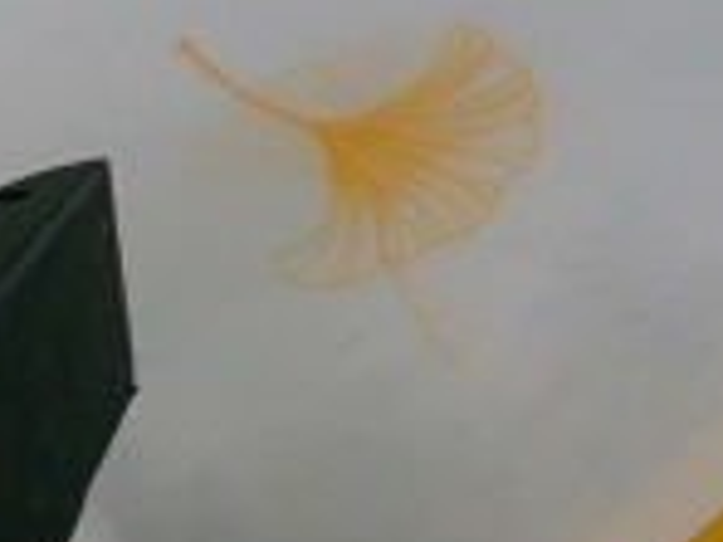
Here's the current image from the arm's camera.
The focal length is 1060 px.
Question: How big is the depth gap between the surface at (564, 12) and the surface at (437, 300)?
A. 0.03m B. 0.12m C. 0.06m D. 0.24m
Answer: A.

Question: How big is the depth gap between the surface at (12, 2) and the surface at (681, 290)?
A. 0.03m B. 0.07m C. 0.02m D. 0.05m
Answer: A.

Question: Less than 0.37m from the camera: is that where the surface at (495, 144) is?
A. Yes B. No
Answer: A.

Question: Please verify whether the lens is less than 0.2m from the surface at (617, 407).
A. No B. Yes
Answer: B.

